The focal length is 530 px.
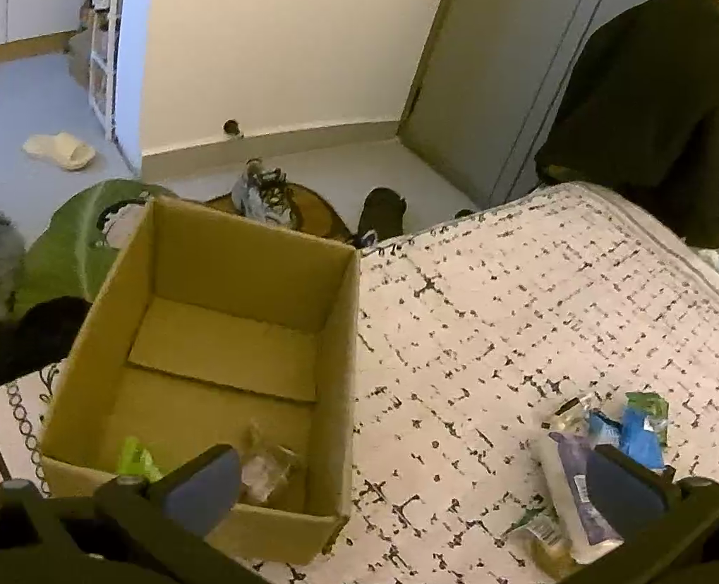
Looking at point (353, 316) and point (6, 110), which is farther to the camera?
point (6, 110)

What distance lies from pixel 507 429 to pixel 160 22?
1147 millimetres

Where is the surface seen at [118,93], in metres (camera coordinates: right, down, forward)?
(-0.679, -0.552, 1.279)

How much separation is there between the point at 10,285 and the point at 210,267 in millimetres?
834

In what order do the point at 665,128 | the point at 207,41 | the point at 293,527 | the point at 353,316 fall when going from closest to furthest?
the point at 293,527 → the point at 353,316 → the point at 665,128 → the point at 207,41

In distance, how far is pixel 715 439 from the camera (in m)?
0.419

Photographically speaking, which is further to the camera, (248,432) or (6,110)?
(6,110)

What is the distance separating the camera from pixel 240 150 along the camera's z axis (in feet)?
4.640

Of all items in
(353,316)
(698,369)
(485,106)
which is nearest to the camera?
(353,316)

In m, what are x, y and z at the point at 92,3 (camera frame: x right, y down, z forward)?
(-0.768, -0.808, 1.173)

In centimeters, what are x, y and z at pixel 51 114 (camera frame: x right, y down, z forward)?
(-101.5, -58.5, 143.6)

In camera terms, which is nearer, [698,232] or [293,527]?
[293,527]

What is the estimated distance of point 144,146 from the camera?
49.22 inches

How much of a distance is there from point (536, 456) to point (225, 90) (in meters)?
1.230

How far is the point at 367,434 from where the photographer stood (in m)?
0.371

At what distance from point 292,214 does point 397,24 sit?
0.733 metres

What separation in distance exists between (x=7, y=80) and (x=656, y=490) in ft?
7.308

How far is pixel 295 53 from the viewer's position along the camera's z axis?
4.382ft

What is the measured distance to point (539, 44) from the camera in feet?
4.232

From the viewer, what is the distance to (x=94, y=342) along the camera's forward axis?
0.896 ft

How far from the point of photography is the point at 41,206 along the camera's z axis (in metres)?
1.122

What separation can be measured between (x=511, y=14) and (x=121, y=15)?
3.562 ft

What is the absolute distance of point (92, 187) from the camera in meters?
1.209
